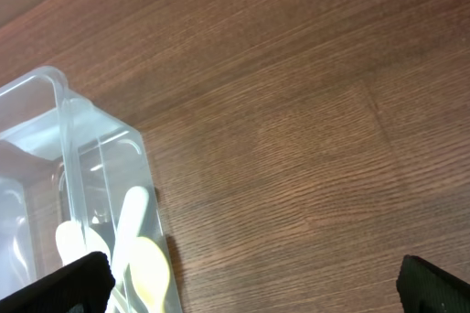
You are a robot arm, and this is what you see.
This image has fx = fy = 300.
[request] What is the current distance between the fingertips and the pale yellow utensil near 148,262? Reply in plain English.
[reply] The gap from the gripper tips to the pale yellow utensil near 148,262 is around 17.1 cm.
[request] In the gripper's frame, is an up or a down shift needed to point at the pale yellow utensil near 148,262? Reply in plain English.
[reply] In the gripper frame, pointing straight at the pale yellow utensil near 148,262 requires the gripper to move down.
